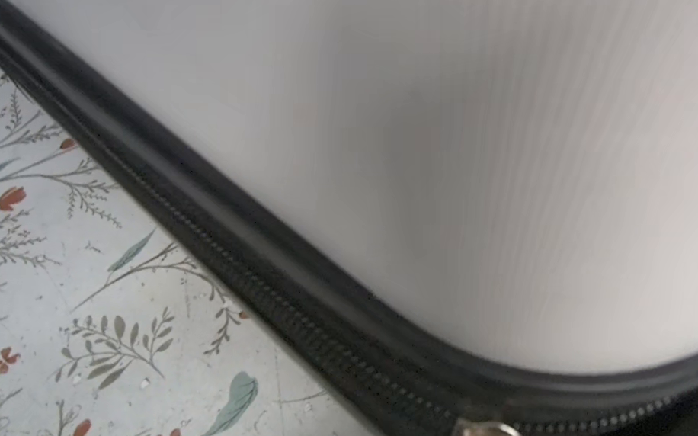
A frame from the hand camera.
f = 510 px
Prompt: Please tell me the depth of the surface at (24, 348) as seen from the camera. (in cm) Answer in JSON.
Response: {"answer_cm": 25.6}

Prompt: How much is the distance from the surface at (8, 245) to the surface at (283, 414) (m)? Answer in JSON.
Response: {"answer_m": 0.179}

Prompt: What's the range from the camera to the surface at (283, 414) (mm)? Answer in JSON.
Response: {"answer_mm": 208}

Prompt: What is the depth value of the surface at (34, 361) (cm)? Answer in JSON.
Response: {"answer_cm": 25.1}

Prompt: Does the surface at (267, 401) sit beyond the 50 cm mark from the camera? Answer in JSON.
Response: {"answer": false}

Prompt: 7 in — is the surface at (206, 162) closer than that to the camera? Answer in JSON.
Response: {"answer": true}

